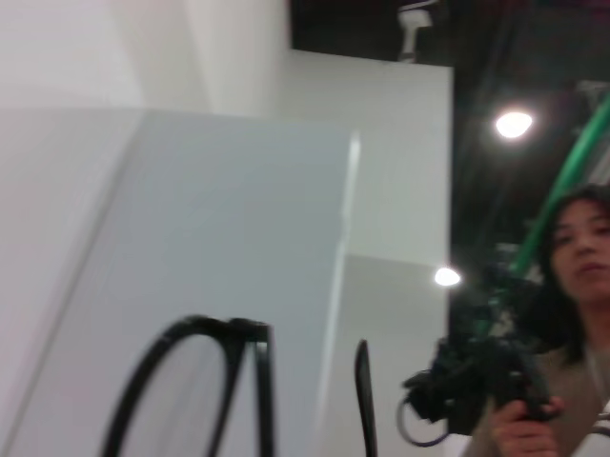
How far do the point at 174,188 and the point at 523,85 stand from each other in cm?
342.2

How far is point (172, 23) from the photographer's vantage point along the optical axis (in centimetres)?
119.4

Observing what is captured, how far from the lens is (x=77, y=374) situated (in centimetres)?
78.0

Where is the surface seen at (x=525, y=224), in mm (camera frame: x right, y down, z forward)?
(1847, -57, 4761)

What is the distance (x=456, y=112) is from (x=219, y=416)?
3.692 m

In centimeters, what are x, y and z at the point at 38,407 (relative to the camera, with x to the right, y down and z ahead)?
(-33.6, 22.9, 75.8)

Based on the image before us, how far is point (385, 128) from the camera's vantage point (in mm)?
2450

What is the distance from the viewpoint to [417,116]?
248.5cm

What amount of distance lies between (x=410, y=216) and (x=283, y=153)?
1.290 metres

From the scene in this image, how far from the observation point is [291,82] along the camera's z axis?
261.0 cm

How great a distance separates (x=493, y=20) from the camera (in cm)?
349.0

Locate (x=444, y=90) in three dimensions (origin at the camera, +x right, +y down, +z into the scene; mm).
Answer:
(643, -620, 2575)

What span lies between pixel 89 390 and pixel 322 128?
1.831 ft

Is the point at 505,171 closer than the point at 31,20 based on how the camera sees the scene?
No

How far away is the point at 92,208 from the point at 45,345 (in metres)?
0.216

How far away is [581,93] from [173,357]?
373.5 centimetres

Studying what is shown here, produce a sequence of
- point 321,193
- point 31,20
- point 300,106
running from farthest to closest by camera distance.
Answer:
point 300,106 → point 321,193 → point 31,20

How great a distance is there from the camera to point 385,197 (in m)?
2.242

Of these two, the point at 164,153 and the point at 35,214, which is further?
the point at 164,153

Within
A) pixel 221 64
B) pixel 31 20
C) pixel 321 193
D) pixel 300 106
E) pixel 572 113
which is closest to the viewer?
pixel 31 20

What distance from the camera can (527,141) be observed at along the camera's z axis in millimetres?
4138

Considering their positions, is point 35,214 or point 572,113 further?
point 572,113

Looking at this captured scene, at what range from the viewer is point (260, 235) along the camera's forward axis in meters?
0.889
